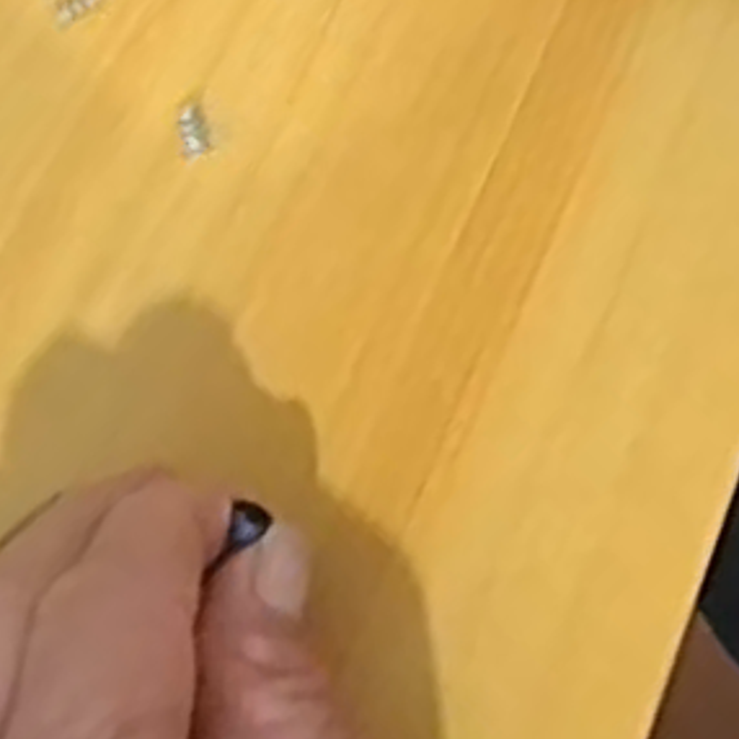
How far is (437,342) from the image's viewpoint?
0.27 metres

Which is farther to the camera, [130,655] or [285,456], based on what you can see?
[285,456]

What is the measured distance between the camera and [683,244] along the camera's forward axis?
28.1 centimetres

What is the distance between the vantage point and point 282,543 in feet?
0.79

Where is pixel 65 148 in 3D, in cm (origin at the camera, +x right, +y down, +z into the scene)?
(-5.8, -4.2, 28.2)

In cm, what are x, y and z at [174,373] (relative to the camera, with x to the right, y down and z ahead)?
(-3.5, 0.1, 27.1)

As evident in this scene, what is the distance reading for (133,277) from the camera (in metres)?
0.28

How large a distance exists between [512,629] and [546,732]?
0.02 m

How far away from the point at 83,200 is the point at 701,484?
12.2 centimetres

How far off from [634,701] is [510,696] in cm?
2.0

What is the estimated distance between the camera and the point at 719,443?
0.884 ft

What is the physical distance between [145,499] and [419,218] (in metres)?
0.08

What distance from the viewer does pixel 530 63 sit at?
290mm

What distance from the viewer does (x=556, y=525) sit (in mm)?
265

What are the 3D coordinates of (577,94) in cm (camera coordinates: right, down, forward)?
(4.0, -5.3, 28.9)

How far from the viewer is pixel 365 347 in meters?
0.27

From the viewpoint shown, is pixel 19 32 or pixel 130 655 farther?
pixel 19 32

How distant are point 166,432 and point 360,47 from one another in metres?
0.08

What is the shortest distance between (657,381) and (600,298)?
0.02 metres

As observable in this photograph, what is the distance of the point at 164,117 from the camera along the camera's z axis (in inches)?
11.22
